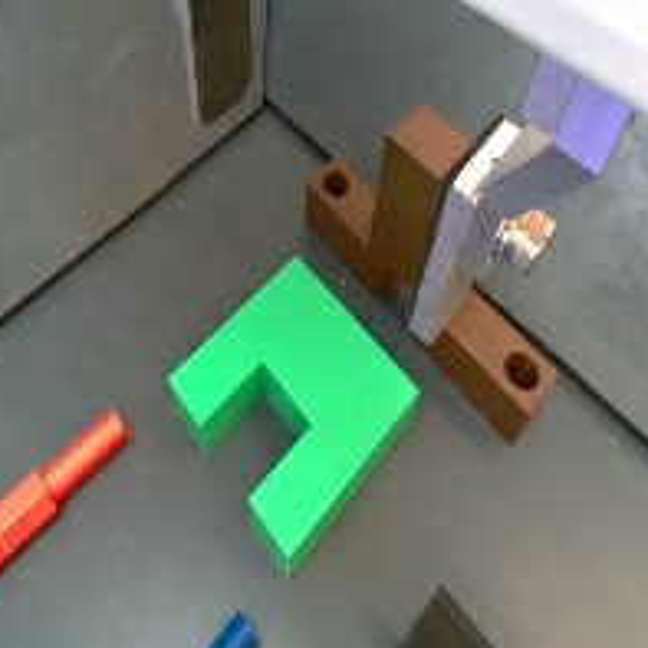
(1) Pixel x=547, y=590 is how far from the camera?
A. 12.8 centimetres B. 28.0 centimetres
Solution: B.
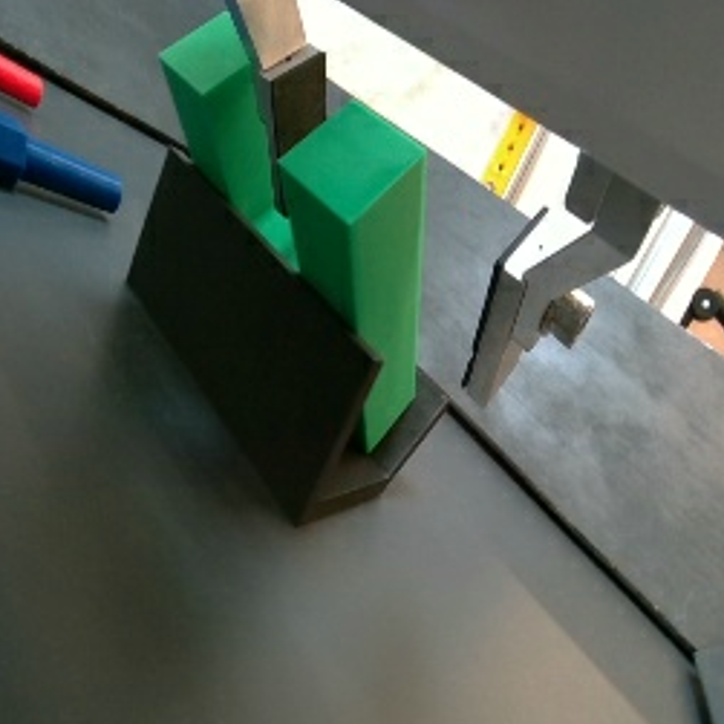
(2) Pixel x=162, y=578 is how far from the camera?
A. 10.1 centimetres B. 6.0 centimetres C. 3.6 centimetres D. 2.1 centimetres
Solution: A.
